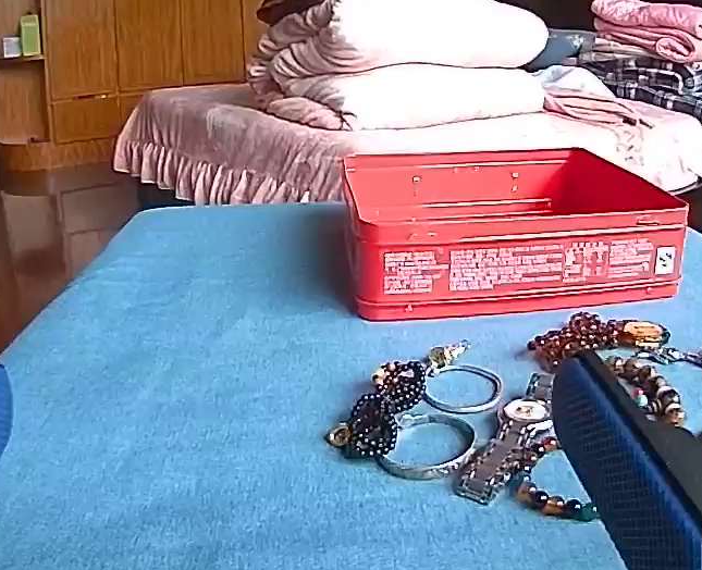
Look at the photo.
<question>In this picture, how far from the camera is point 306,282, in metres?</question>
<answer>0.517</answer>
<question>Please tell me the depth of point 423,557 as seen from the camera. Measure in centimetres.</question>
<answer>24.9</answer>
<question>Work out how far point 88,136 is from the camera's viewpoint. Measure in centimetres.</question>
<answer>338.1</answer>
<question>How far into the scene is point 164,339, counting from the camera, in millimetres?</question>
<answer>424</answer>
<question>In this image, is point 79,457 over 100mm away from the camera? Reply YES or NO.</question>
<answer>YES</answer>
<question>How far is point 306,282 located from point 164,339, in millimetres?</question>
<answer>132</answer>
